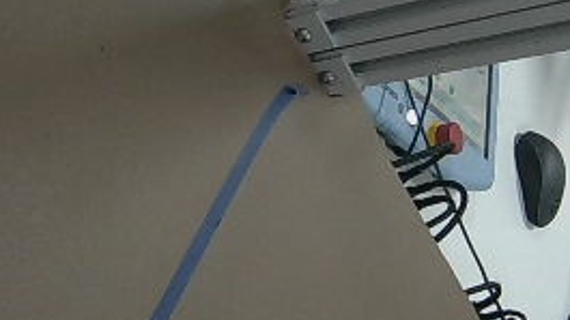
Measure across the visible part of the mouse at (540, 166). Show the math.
True span ≈ 10.4 cm
Opposite edges: (534, 133), (550, 221)
Span in pixels = √((550 - 534)² + (221 - 133)²) = 89 px
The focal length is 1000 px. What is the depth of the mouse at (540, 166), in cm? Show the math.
Distance from the camera = focal length × true span / span in pixels = 1000 × 10.4 / 89 = 116.9 cm
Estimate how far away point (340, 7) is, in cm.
55.8
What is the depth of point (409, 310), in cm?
65.8
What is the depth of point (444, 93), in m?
0.924
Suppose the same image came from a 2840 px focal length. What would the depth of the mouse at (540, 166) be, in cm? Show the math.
Distance from the camera = focal length × true span / span in pixels = 2840 × 10.4 / 89 = 331.9 cm
